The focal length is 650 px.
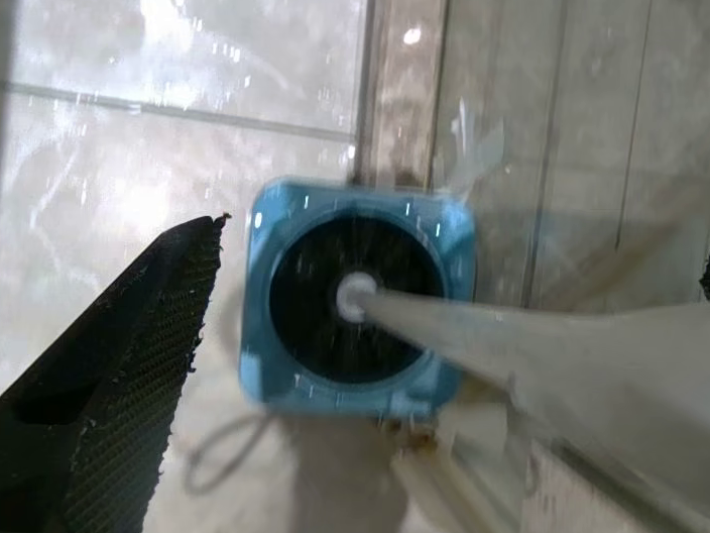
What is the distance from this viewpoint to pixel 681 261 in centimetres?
45.5

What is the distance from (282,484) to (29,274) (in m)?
0.213

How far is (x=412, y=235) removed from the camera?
0.274 m

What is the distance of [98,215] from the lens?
428 mm

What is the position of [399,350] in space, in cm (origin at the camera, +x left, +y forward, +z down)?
(-2.0, 28.1, 3.6)

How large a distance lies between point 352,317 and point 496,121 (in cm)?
19.8

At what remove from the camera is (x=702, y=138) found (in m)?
0.446

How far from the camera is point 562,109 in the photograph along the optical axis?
42.2cm

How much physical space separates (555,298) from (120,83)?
0.316 metres

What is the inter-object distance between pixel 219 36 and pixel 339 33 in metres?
0.075

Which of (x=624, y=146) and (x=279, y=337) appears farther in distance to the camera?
(x=624, y=146)

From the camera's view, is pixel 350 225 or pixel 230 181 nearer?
pixel 350 225

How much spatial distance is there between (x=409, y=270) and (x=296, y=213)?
5.3cm

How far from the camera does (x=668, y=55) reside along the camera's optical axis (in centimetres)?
43.3

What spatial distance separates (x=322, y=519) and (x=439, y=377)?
0.219 meters

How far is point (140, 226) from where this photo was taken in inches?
16.81

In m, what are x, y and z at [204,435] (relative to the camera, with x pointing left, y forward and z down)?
(0.101, 0.444, 0.113)

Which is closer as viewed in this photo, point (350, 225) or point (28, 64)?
point (350, 225)

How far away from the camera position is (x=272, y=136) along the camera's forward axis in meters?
0.426

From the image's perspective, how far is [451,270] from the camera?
27.6 cm

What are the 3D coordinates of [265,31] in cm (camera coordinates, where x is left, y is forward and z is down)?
(5.5, 42.0, -14.8)
